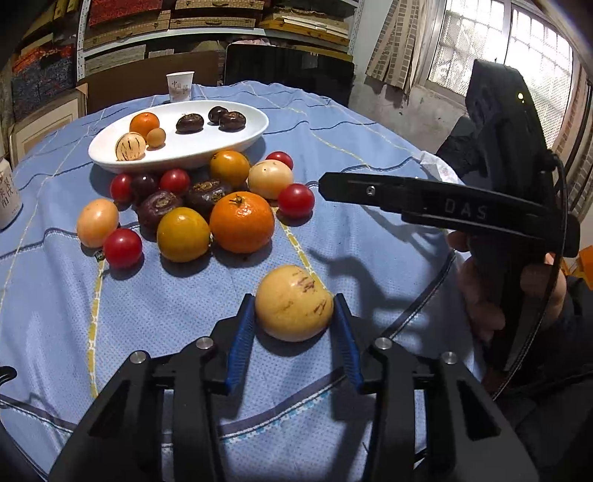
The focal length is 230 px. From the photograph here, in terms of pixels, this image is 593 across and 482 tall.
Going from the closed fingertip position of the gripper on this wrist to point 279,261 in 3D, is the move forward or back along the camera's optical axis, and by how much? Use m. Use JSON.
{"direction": "forward", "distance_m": 0.031}

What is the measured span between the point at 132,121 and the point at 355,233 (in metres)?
0.321

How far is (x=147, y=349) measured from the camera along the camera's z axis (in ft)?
0.326

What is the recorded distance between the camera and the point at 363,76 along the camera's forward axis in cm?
136.8

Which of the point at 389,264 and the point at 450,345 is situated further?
the point at 389,264

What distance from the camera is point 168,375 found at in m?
0.062

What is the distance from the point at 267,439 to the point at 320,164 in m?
0.282

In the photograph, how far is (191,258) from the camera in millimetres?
137

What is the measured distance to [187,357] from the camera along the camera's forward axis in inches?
2.67

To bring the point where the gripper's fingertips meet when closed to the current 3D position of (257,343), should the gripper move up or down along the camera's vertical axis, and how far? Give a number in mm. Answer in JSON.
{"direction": "down", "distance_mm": 20}

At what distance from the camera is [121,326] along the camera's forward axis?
10.4 cm

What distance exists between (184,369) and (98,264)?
13.4 cm

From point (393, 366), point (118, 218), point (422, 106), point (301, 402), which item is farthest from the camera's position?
point (422, 106)

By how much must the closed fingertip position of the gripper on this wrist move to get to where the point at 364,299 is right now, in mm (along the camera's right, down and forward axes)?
(48, 2, 15)

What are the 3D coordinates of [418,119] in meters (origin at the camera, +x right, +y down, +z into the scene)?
(0.840, -0.837, 1.191)

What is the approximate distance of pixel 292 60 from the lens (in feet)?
3.673

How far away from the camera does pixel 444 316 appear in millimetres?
132

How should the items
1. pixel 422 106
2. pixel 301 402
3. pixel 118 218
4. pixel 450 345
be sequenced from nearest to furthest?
1. pixel 301 402
2. pixel 450 345
3. pixel 118 218
4. pixel 422 106

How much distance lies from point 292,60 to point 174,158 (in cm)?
146.2

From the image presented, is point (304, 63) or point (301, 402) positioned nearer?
point (301, 402)

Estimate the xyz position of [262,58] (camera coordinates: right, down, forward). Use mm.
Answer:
(-187, -1122, 1028)

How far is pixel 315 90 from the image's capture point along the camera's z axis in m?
1.359

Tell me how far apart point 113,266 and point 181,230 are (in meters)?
0.060

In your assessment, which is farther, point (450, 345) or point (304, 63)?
point (304, 63)

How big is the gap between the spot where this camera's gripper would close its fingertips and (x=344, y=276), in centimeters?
4.8

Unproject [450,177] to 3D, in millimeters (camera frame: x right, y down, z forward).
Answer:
(273, -116, 314)

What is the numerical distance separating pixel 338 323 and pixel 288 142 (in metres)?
0.281
